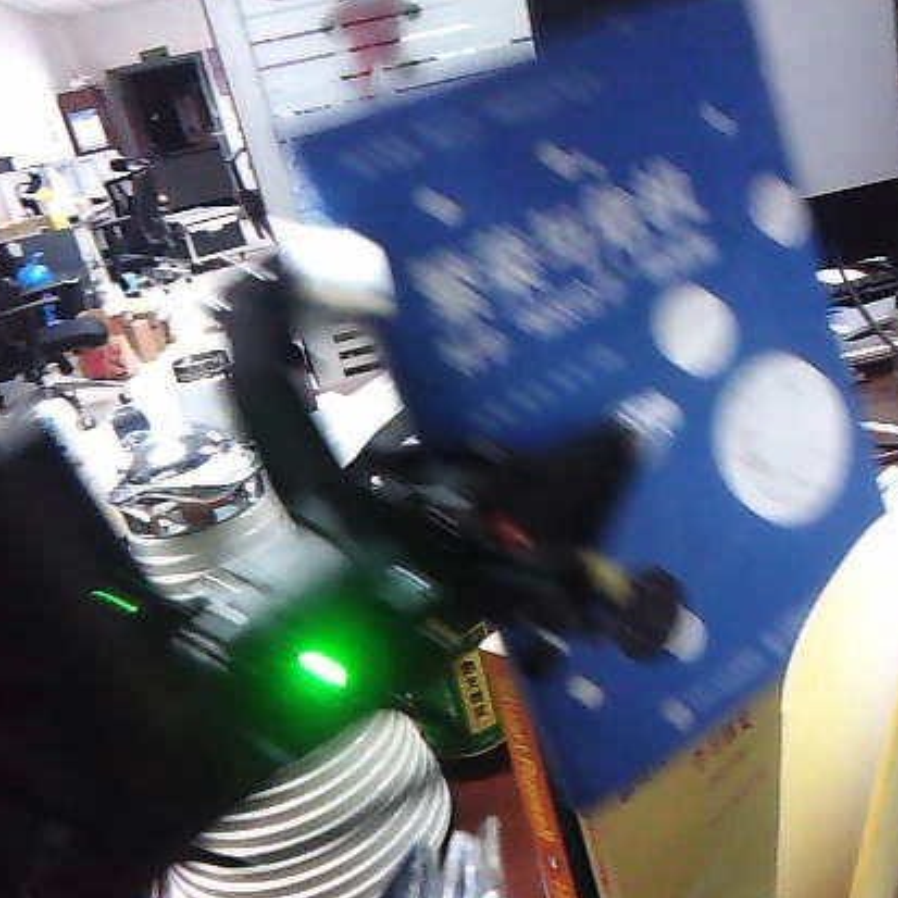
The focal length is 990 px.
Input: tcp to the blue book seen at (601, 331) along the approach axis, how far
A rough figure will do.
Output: Still 0.21 meters.
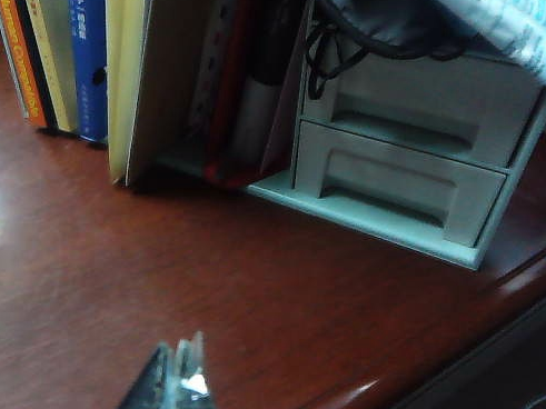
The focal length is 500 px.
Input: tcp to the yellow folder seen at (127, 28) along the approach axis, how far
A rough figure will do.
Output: Still 0.21 meters.
